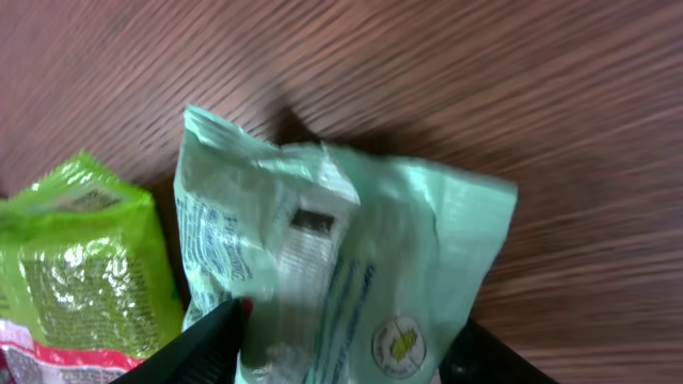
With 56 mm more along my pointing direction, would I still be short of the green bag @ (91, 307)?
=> no
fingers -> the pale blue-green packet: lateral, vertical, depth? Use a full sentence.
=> From the current fingertip position, the pale blue-green packet is reached by moving 0 mm to the right, 29 mm up and 4 mm back.
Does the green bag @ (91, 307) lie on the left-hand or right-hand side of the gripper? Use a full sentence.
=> With respect to the fingers, the green bag @ (91, 307) is located on the left.
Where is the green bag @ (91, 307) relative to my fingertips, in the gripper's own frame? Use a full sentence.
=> Move the gripper 94 mm to the left, 23 mm down and 27 mm forward.
